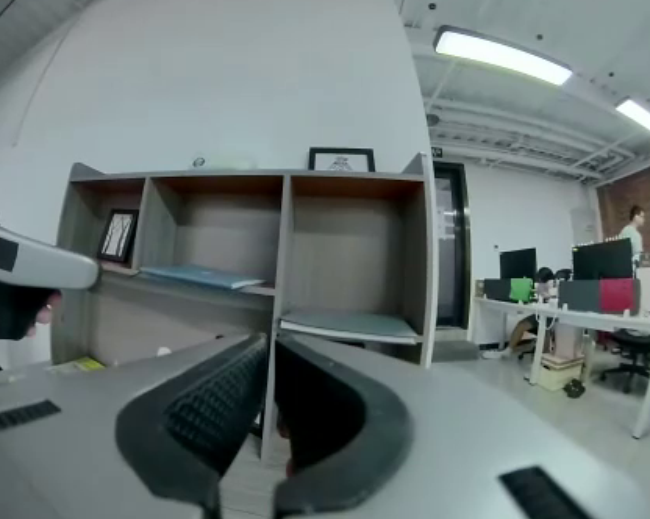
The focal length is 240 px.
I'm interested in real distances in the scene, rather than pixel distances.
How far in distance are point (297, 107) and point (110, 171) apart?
62.9 centimetres

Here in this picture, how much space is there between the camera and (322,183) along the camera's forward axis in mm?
441

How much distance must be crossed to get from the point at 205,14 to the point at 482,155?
3.72 metres

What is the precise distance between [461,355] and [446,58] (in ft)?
10.66

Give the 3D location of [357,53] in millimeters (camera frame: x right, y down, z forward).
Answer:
(124, -596, 553)

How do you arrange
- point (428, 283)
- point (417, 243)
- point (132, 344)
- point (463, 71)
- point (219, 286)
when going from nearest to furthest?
point (219, 286)
point (428, 283)
point (417, 243)
point (132, 344)
point (463, 71)

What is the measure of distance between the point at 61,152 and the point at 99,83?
34.3 cm

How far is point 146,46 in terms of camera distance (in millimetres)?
539

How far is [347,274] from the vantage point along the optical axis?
0.53 meters

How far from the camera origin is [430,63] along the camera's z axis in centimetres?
166.7

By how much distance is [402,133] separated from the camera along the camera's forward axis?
0.55m

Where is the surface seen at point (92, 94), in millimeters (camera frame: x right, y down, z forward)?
(-933, -664, 526)

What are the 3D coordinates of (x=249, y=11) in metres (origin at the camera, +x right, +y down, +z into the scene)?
(-0.232, -0.903, 0.553)

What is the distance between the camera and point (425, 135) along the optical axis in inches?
21.70

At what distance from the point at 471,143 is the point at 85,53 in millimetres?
4173

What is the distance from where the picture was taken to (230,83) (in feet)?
1.77

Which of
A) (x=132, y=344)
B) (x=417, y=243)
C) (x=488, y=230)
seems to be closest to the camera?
(x=417, y=243)

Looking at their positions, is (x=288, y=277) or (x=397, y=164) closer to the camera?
(x=288, y=277)

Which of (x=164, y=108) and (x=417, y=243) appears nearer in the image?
(x=417, y=243)

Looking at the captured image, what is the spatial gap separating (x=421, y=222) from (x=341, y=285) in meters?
0.21

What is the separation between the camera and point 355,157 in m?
0.53

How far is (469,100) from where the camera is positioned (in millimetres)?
2089
